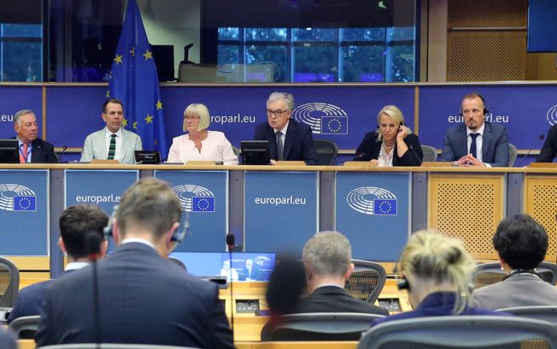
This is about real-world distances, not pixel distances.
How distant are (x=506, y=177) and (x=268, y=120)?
7.21ft

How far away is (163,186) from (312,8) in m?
8.43

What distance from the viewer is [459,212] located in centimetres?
751

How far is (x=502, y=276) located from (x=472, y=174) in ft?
7.87

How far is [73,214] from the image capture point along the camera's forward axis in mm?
4056

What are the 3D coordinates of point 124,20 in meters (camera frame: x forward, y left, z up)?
(10.59, 1.64, 1.64)

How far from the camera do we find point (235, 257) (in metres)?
6.61

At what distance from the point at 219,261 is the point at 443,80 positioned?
5472mm

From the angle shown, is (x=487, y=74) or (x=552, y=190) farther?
(x=487, y=74)

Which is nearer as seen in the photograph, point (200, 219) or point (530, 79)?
point (200, 219)

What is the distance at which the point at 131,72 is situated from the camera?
10201mm

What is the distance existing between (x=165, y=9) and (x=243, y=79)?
130cm

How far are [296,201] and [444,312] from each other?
4.79 meters

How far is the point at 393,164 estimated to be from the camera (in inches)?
314

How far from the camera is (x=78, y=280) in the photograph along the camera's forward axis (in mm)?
2659

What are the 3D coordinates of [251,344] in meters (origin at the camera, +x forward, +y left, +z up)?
(3.25, 0.09, -0.55)

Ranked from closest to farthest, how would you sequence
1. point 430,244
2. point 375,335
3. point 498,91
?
point 375,335 < point 430,244 < point 498,91

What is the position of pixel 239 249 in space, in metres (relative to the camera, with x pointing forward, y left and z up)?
(7.48, 0.29, -0.56)

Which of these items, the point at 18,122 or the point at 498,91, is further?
the point at 498,91

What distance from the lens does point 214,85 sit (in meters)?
10.4

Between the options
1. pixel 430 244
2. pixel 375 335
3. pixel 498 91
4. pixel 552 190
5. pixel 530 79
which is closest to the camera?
pixel 375 335

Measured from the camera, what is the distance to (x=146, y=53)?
1020 centimetres

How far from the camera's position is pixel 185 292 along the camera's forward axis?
2.64 meters
